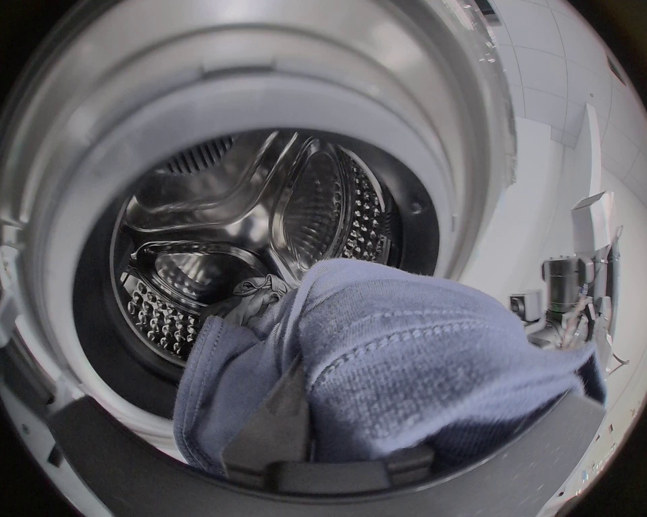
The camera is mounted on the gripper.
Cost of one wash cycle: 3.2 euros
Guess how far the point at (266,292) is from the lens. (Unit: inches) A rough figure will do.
13

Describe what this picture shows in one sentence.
A wide-angle wrist-camera view shows a bluish cloth held at the gripper in front of the open metal drum of a washing machine.

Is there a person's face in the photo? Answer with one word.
No

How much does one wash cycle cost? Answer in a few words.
3.2 euros

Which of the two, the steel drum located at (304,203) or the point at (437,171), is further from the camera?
steel drum located at (304,203)

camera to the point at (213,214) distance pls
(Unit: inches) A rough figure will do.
11

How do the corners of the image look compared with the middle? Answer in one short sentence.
The corners are dark, while the middle is brighter.

